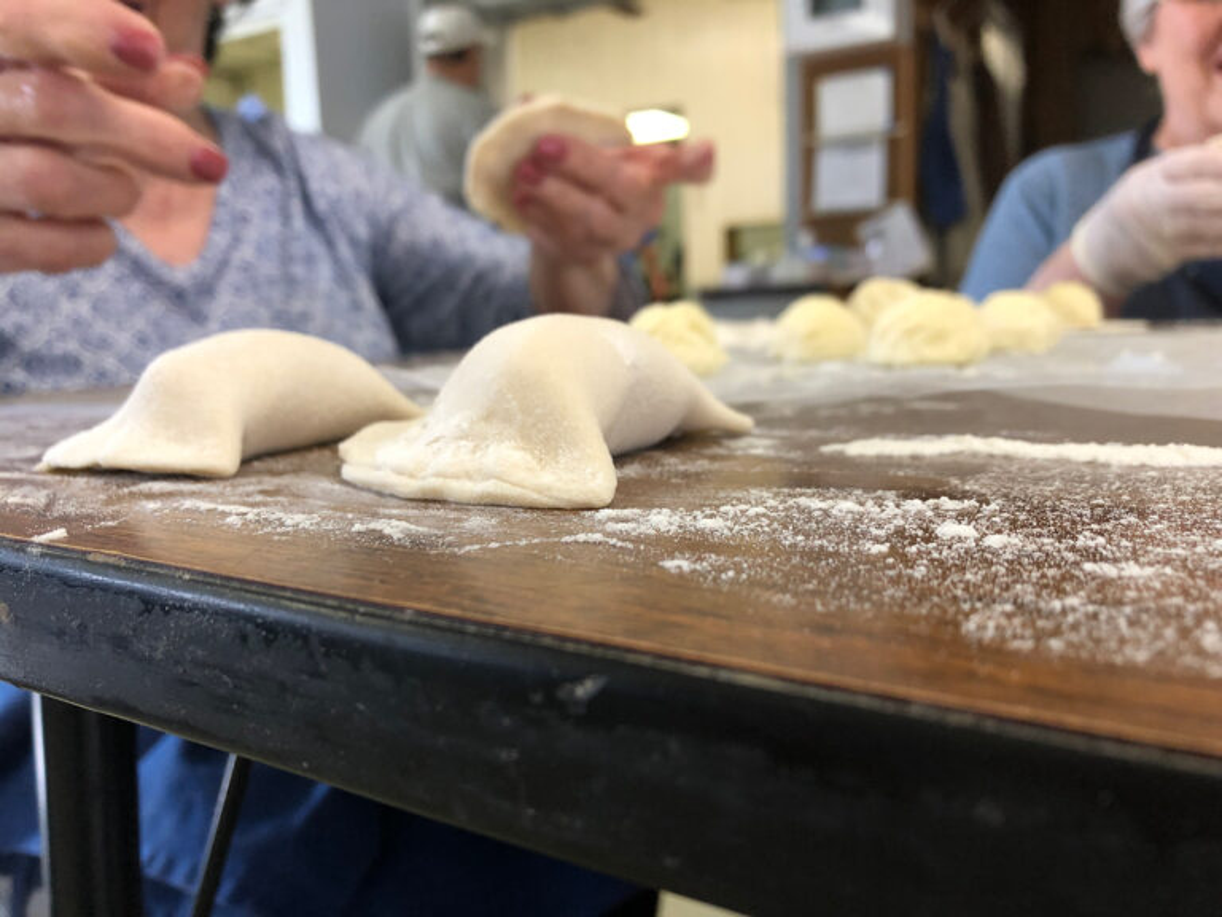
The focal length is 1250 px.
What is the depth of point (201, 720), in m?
0.776
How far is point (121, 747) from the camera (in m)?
0.867
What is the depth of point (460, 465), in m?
0.900
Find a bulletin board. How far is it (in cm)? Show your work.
Position in the image: (858, 136)
Edge pixels: (837, 242), (875, 45)
Size in the image = √((875 - 837)² + (242 - 45)²) = 201 px
Real size ≈ 60.0 cm
Distance = focal length · real size / size in the image = 1250 · 60.0 / 201 = 373.1 cm
